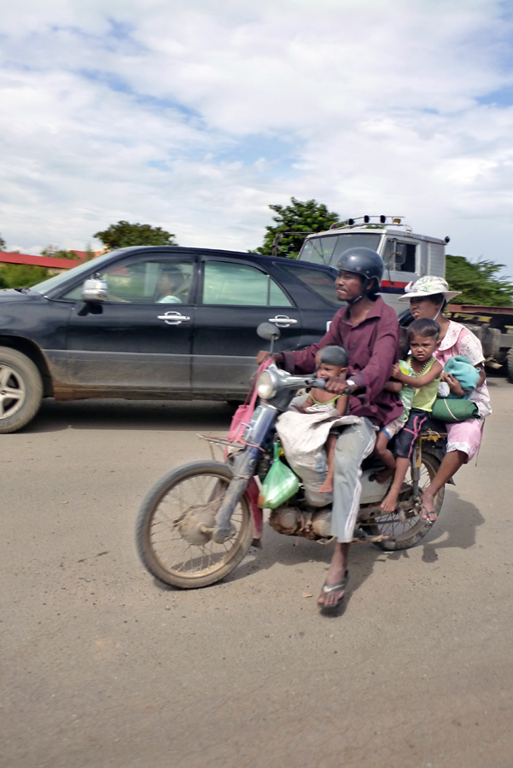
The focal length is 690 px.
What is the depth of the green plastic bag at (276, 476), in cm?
331.8
